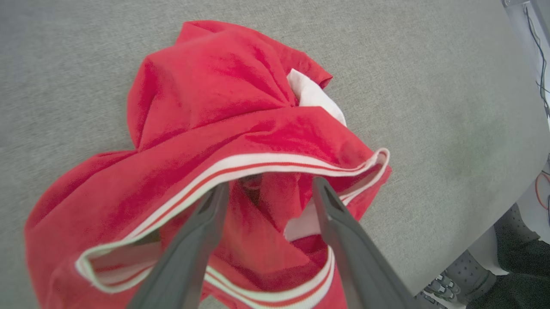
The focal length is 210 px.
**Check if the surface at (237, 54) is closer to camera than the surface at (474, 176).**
Yes.

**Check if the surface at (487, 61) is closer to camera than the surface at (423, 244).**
No.

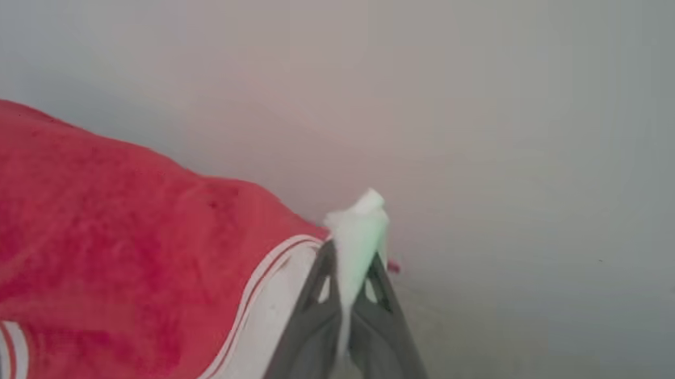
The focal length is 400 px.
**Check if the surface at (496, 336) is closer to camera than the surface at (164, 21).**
Yes.

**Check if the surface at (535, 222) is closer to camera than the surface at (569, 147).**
No.

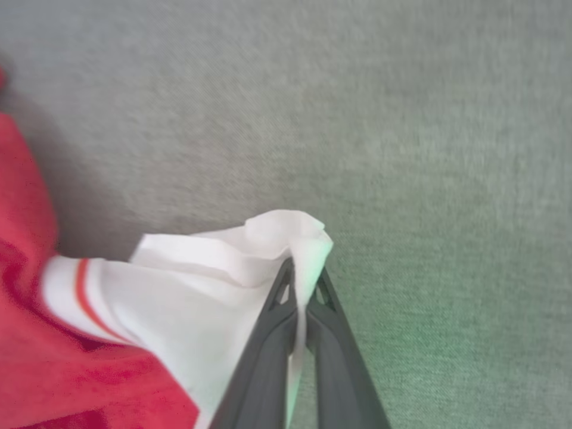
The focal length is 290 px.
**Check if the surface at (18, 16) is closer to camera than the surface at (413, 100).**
No.

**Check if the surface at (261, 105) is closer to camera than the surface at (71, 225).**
Yes.

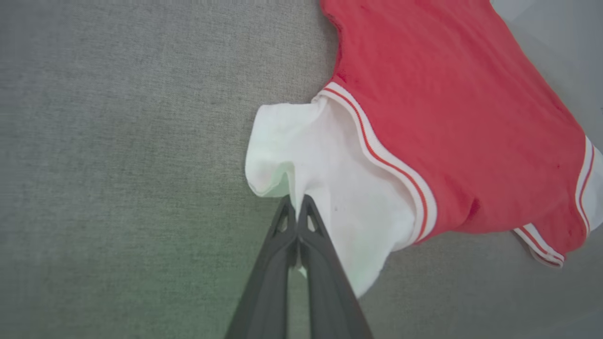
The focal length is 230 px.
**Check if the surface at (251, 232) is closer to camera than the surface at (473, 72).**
Yes.

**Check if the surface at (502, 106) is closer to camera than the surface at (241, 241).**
No.

